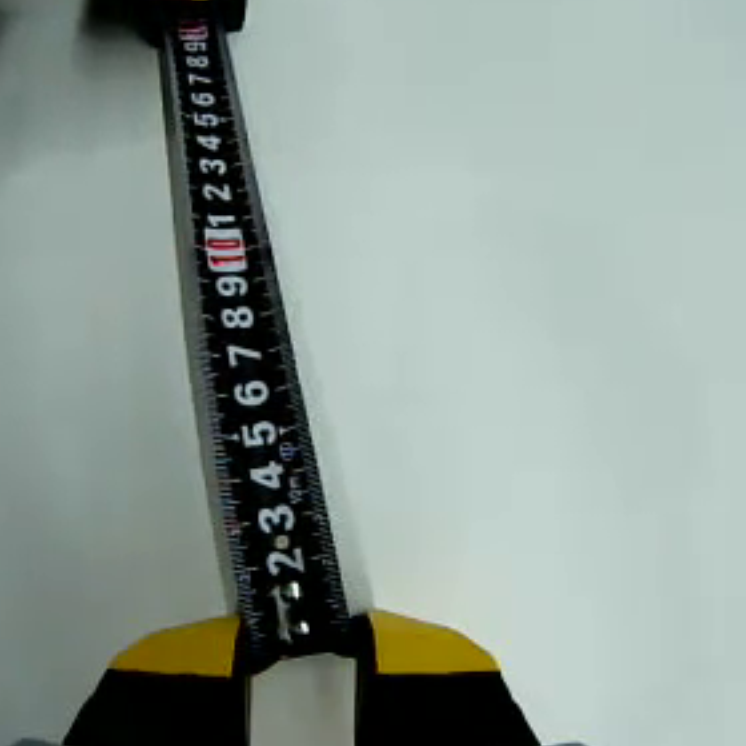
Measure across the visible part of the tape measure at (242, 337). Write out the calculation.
Physical size ≈ 2.2 cm
Opposite edges: (192, 348), (286, 328)
Size in pixels = √((286 − 192)² + (348 − 328)²) = 96 px
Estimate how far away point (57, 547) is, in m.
0.133
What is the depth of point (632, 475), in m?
0.137
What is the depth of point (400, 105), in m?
0.179
